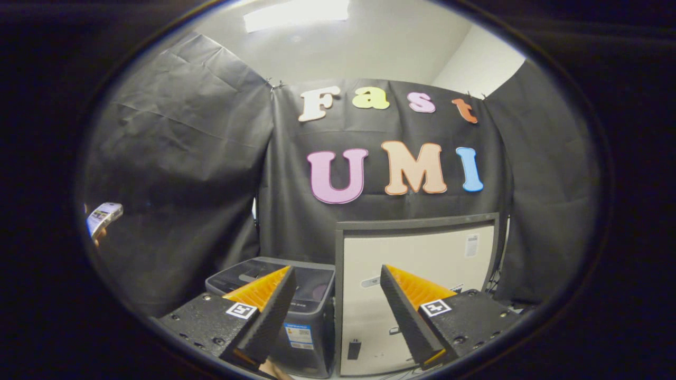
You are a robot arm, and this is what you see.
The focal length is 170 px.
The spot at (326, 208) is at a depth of 31 inches.
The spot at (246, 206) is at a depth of 30 inches.
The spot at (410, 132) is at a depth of 31 inches.
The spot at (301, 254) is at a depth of 31 inches.
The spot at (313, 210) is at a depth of 32 inches.
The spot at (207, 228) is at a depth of 21 inches.
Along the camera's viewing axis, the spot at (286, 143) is 34 inches out.
